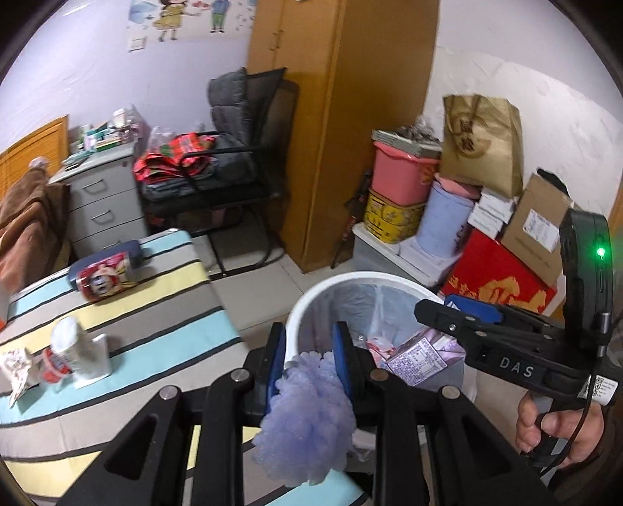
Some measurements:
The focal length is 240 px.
Give me the depth of the spot at pixel (x=312, y=130). Tell me briefly.
The depth of the spot at pixel (x=312, y=130) is 0.705 m.
Estimate the camera's range to the spot at pixel (x=485, y=188). Answer in a sentence.
The spot at pixel (x=485, y=188) appears at a camera distance of 0.576 m.
From the camera, how far is the spot at pixel (x=351, y=135)? Answer in a sentence.
The spot at pixel (x=351, y=135) is at a depth of 0.729 m.
What's the camera depth reading for the spot at pixel (x=416, y=313)? Answer in a sentence.
The photo places the spot at pixel (x=416, y=313) at a depth of 0.160 m.
Is the spot at pixel (x=331, y=182) out past 1.1 m from the camera?
no
quick q: the spot at pixel (x=211, y=173) under 0.54 m from the cam?
no
